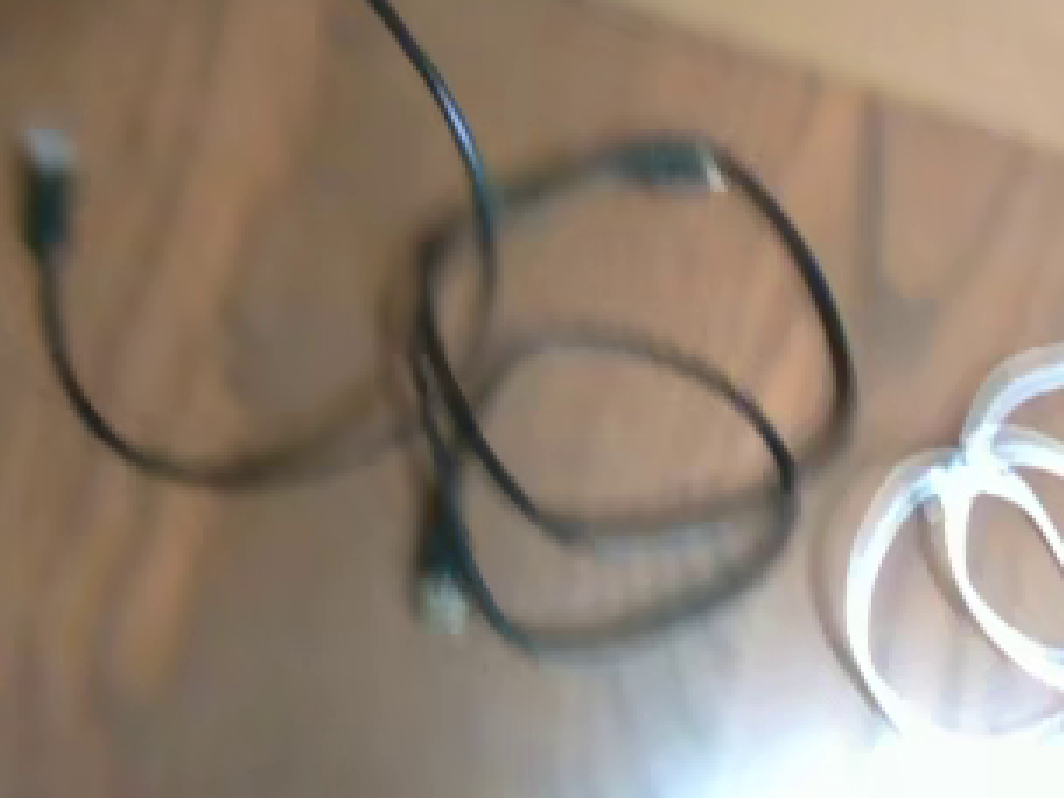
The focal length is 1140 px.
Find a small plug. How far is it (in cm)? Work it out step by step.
Position in the image: (54, 169)
Endpoints: (49, 131), (49, 257)
Span in the image = 257 − 131 = 126 px
True span ≈ 4.3 cm
Distance = focal length × true span / span in the image = 1140 × 4.3 / 126 = 38.9 cm
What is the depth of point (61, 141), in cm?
38.1
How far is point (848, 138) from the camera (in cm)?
42.3
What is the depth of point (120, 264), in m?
0.377
